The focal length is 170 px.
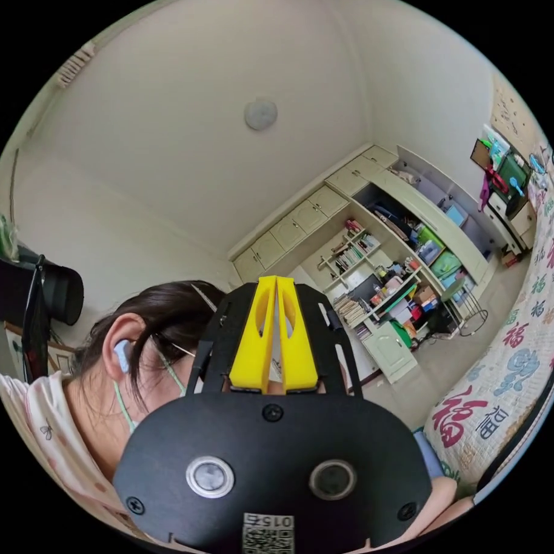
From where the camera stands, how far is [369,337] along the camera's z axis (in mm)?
2313

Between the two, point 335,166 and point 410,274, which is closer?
point 410,274

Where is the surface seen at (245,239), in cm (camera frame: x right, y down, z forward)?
(-69.9, -83.8, 372.2)

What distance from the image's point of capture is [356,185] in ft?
9.362

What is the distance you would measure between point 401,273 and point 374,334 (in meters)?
1.112

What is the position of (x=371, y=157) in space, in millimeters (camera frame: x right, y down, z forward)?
(2004, -2521, 2815)

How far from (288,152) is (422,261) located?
282.1 cm

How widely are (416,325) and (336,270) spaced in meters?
1.854

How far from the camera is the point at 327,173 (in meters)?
3.181

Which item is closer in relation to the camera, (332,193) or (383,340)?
(383,340)

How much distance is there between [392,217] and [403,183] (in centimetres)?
77.9

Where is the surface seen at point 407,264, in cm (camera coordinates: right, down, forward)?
(209.9, -21.1, 233.1)

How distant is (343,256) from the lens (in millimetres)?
3266

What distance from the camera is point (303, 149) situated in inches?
102.93

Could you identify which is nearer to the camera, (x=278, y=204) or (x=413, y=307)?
(x=413, y=307)

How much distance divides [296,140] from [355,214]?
177.5cm

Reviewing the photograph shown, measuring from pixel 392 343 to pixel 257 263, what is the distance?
2.849 m

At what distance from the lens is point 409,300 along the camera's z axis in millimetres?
2455

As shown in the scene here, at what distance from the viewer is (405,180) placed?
97.26 inches

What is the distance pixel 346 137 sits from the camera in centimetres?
264.4

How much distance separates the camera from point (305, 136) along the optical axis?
2.408m
